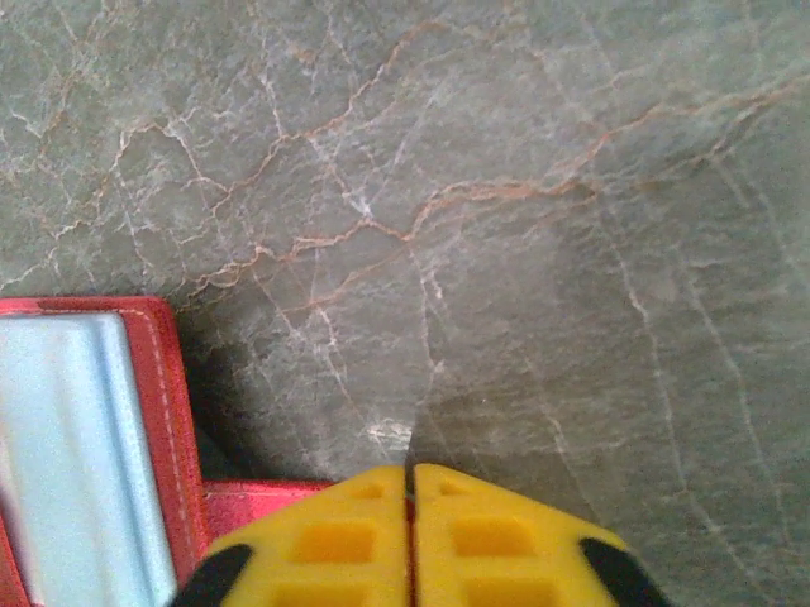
- Sideways move to line up with the card holder seen at (179, 419), please. Answer in meters.
= left by 0.043
- Given the wrist camera frame, should the end effector be moved up or down to point directly at the card holder seen at (179, 419)?
= up
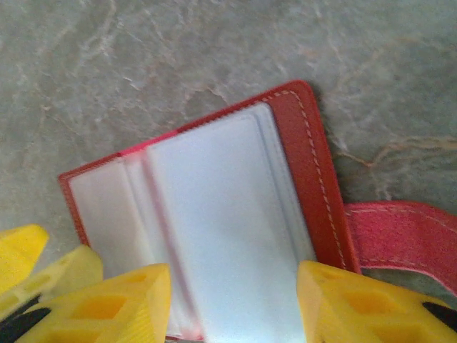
- Sideways move to line up with the card holder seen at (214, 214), please. Answer in meters.
= left by 0.007
- Given the wrist camera frame, should the end effector be moved up or down to point directly at the red strap?
= up
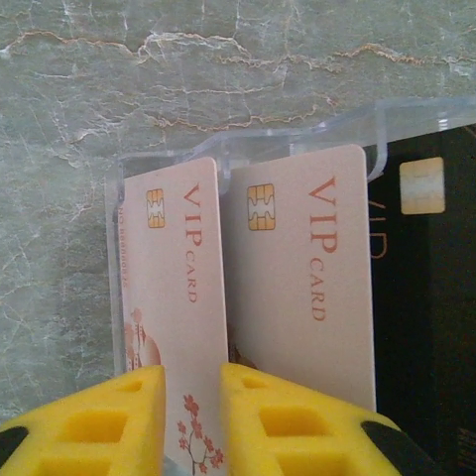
- Sideways move to line up with the dark card seen at (438, 298), please. Answer in meters.
= right by 0.045
- Given the wrist camera frame, should the end effector be moved up or down to point directly at the dark card seen at (438, 298)?
= up
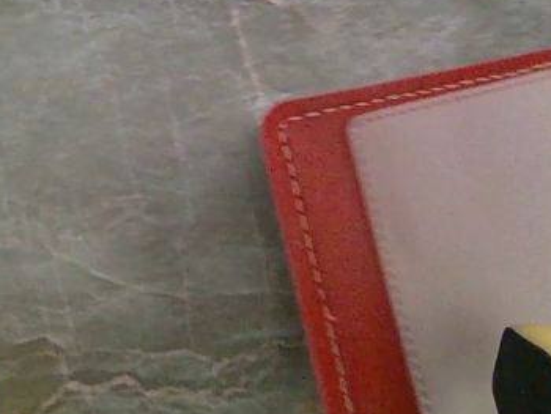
- Sideways move to line up with the card holder seen at (310, 271), please. Answer in meters.
= right by 0.013
